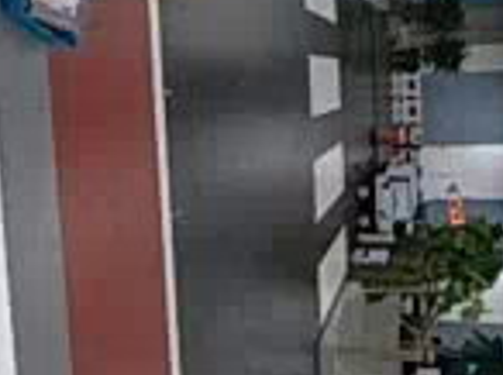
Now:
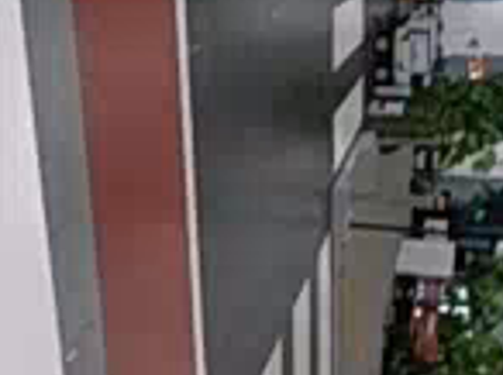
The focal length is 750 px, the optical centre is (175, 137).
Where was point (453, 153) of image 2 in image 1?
[439, 302]
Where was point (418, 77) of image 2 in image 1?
[401, 224]
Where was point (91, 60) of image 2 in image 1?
[74, 231]
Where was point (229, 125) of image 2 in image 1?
[213, 285]
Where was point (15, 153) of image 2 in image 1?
out of view
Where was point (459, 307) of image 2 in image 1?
out of view
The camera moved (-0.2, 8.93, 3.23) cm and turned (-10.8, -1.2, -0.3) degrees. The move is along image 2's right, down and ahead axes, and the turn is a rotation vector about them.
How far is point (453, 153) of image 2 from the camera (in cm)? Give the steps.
In image 1: (439, 302)
Lens distortion: small
Corrected for the turn = (439, 302) rotated by (10.8, 1.2, 0.3) degrees = (450, 160)
Shift in y = 160 − 153 = 7 px, too small to triangulate
Estimated depth ≈ 845.5 cm
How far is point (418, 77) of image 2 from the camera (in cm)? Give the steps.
In image 1: (401, 224)
Lens distortion: small
Corrected for the turn = (401, 224) rotated by (10.8, 1.2, 0.3) degrees = (417, 83)
Shift in y = 83 − 77 = 6 px, too small to triangulate
Estimated depth ≈ 916.6 cm
